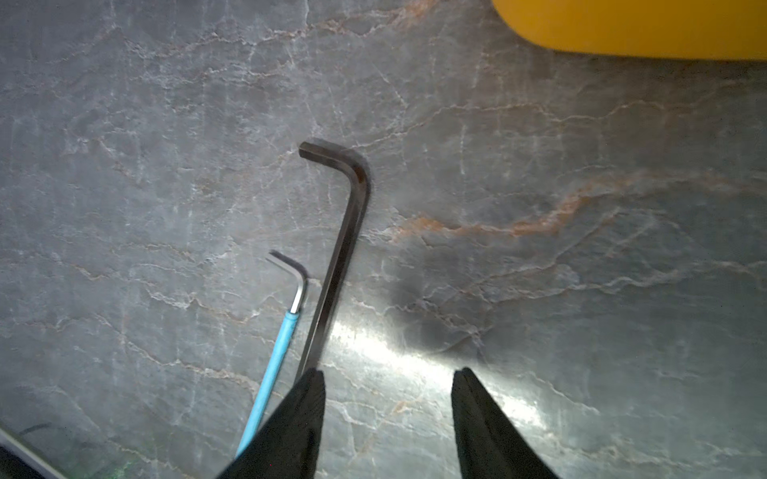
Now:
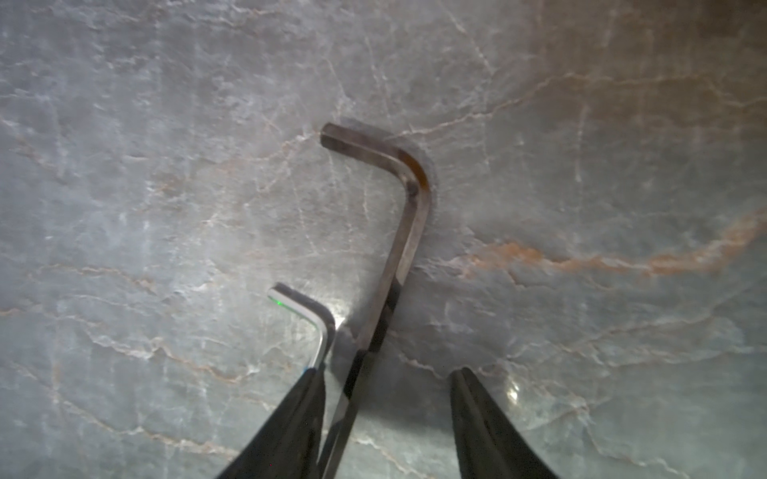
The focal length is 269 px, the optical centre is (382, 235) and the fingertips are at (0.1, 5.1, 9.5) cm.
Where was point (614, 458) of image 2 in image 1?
[499, 371]
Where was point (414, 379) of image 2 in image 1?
[362, 316]
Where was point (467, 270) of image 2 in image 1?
[395, 237]
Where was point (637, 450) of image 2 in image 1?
[514, 364]
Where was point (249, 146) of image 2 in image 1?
[257, 158]
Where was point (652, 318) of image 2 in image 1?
[517, 266]
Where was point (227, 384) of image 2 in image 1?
[238, 325]
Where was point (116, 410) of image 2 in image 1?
[162, 348]
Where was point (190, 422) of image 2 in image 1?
[212, 354]
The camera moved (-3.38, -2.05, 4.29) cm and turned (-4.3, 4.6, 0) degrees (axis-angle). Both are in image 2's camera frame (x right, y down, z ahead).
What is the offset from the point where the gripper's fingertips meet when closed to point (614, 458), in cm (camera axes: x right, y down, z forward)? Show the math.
In image 1: (499, 371)
Lens distortion: small
Without the rotation = (499, 371) rotated by (4.3, -4.6, 0) degrees = (471, 343)
Shift in x = 471 − 614 = -143 px
Pixels from centre = 471 − 382 = 89 px
Depth = (focal length × move right − pixels from centre × move ahead) ÷ shift = (269 × (-3.38) − 89 × 4.29) ÷ (-143) = (-909.22 − 381.81) ÷ (-143) = -1291.03 ÷ (-143) = 9.0 cm
Right of the camera ≈ 7.8 cm
Down from the camera ≈ 7.0 cm
Offset = (right, down, depth) − fingertips = (7.8, 7.0, 9.0) − (0.1, 5.1, 9.5) = (7.7, 1.9, -0.5) cm
Between the fingers? no
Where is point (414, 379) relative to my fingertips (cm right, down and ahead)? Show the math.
In image 1: (362, 316)
Lens distortion: small
Without the rotation = (362, 316) rotated by (4.3, -4.6, 0) degrees = (341, 295)
Shift in y = 295 − 379 = -84 px
Pixels from centre = 295 − 235 = 60 px
Depth = (focal length × move down − pixels from centre × move ahead) ÷ shift = (269 × (-2.05) − 60 × 4.29) ÷ (-84) = (-551.45 − 257.4) ÷ (-84) = -808.85 ÷ (-84) = 9.6 cm
Right of the camera ≈ 1.1 cm
Down from the camera ≈ 4.8 cm
Offset = (right, down, depth) − fingertips = (1.1, 4.8, 9.6) − (0.1, 5.1, 9.5) = (1.0, -0.3, 0.1) cm
Between the fingers? yes
